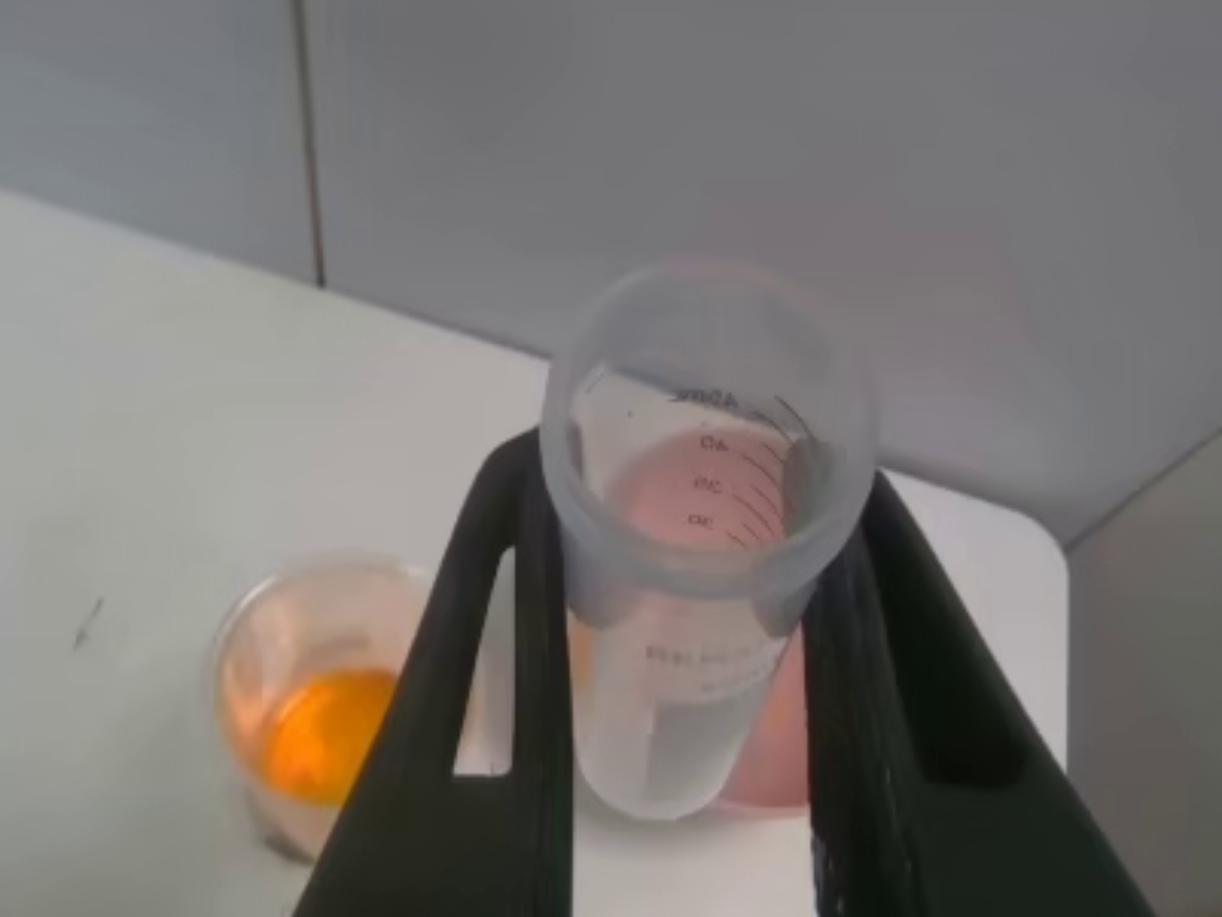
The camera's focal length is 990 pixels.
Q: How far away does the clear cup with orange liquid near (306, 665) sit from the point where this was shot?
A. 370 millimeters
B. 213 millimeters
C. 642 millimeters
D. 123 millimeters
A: A. 370 millimeters
